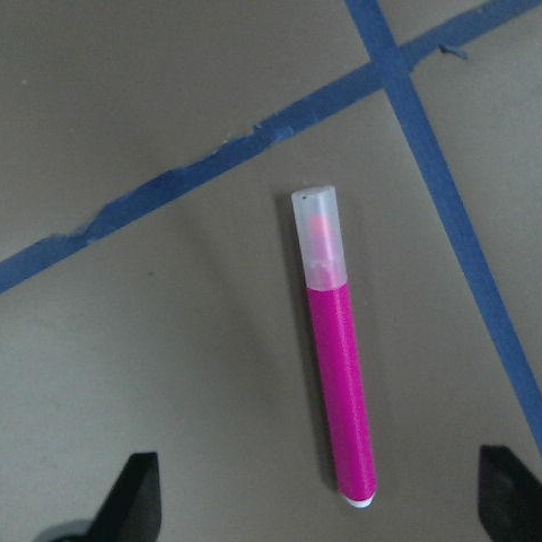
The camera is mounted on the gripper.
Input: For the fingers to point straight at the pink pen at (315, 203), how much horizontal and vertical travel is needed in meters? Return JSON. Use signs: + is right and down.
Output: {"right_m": 0.002, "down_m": -0.078}
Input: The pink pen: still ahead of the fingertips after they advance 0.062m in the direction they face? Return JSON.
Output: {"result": false}
